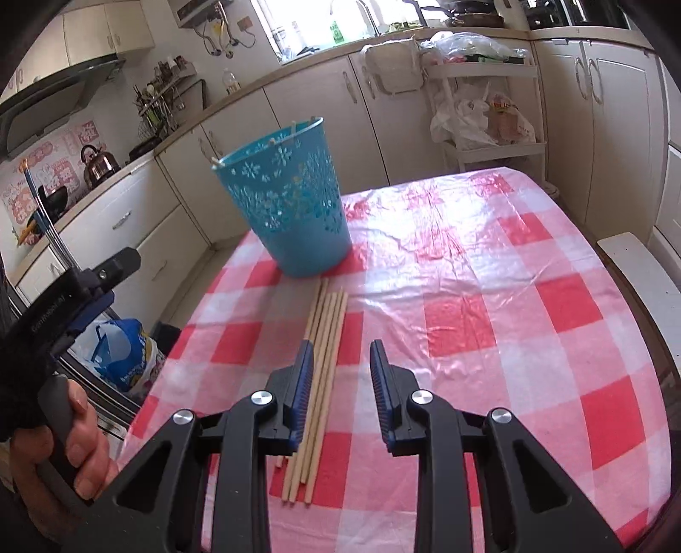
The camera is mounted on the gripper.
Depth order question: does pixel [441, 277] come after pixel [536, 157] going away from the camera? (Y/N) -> N
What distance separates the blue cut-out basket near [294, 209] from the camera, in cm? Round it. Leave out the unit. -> 24
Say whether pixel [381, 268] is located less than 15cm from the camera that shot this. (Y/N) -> N
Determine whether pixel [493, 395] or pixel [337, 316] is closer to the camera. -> pixel [493, 395]
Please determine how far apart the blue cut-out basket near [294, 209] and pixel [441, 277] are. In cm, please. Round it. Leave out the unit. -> 16
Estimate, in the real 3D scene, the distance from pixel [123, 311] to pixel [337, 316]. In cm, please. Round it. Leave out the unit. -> 116
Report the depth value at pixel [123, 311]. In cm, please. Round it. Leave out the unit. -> 87
